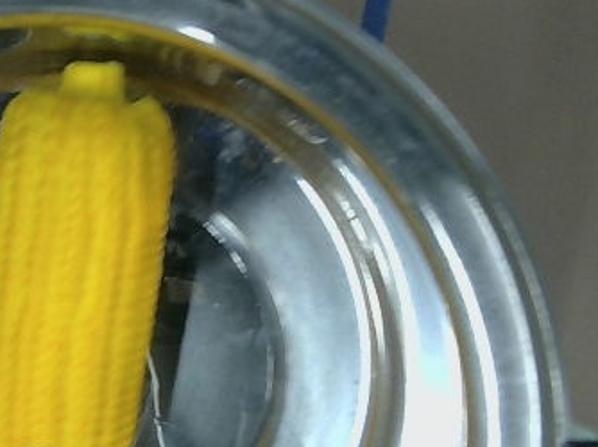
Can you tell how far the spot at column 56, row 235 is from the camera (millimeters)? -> 220mm
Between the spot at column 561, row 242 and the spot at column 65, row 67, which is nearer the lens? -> The spot at column 65, row 67
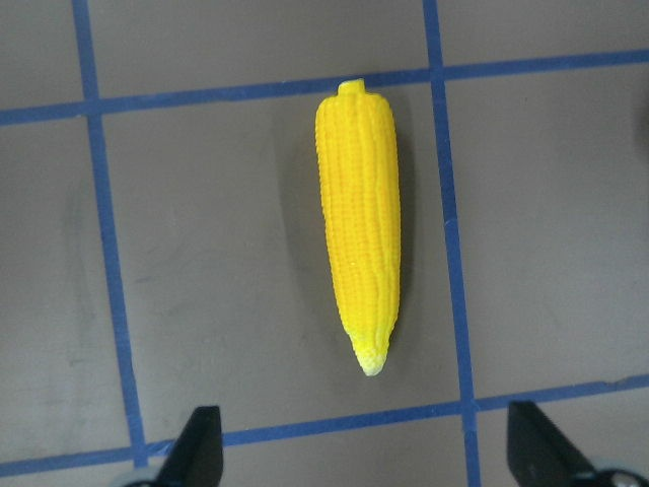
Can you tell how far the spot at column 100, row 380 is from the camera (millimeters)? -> 324mm
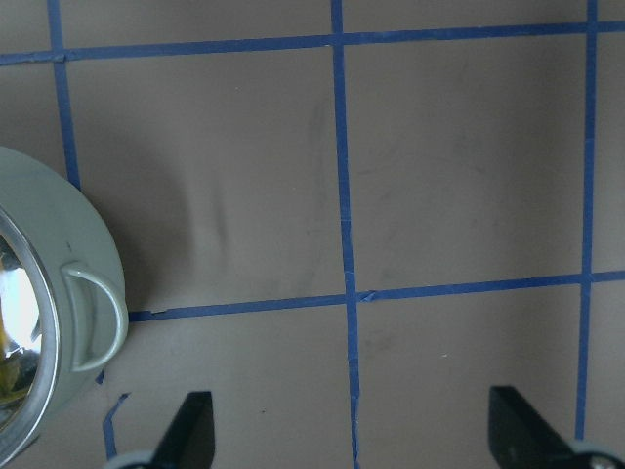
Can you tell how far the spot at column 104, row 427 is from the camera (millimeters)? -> 442mm
